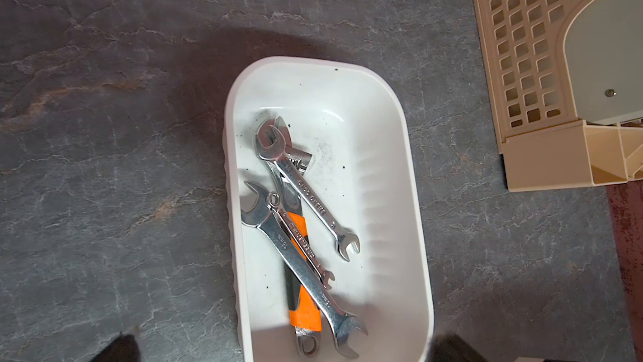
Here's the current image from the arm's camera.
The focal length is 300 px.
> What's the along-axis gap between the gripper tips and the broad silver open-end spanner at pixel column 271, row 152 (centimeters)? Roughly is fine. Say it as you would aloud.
Eighteen centimetres
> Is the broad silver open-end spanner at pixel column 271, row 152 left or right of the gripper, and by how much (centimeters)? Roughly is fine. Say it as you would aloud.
One centimetre to the left
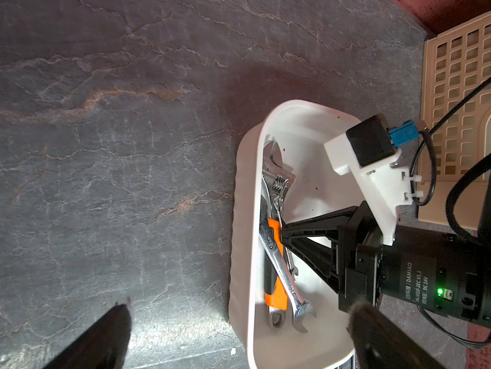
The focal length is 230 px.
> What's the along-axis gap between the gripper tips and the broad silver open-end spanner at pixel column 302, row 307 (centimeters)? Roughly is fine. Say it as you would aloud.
Twelve centimetres
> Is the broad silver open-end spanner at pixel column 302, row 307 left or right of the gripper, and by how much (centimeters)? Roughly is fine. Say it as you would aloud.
Seven centimetres to the right
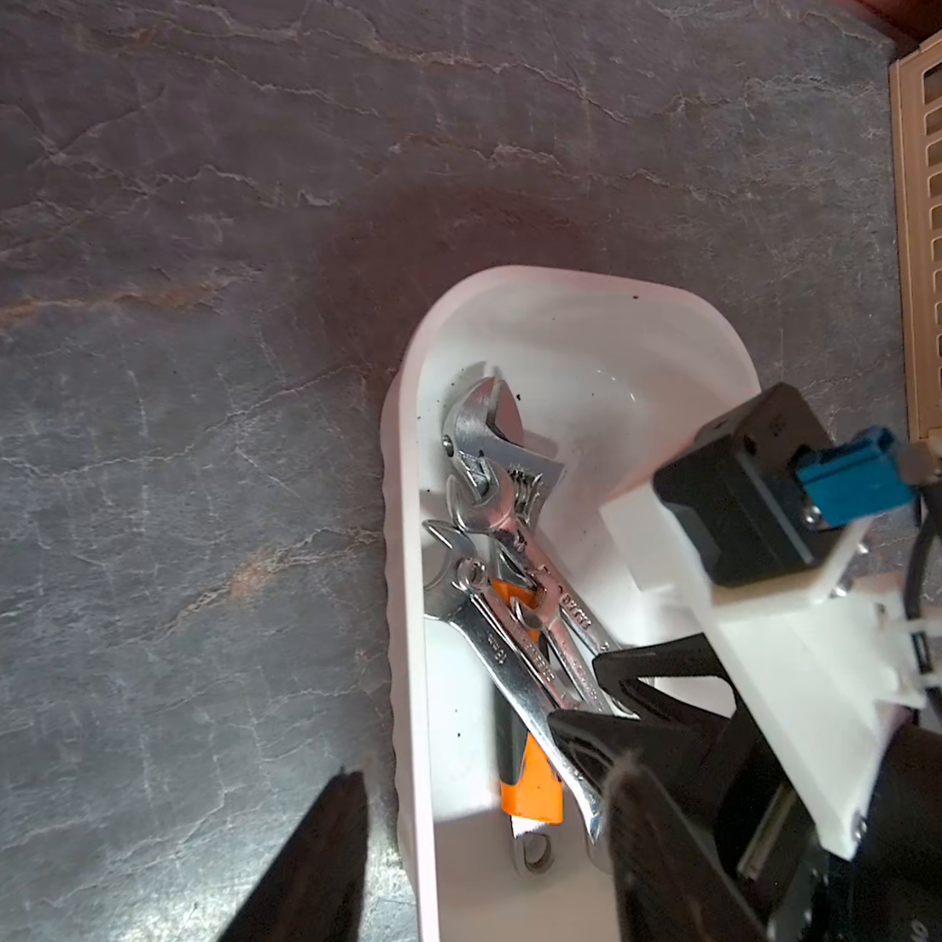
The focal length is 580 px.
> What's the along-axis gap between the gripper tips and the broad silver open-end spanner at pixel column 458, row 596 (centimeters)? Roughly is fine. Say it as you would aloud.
Twelve centimetres
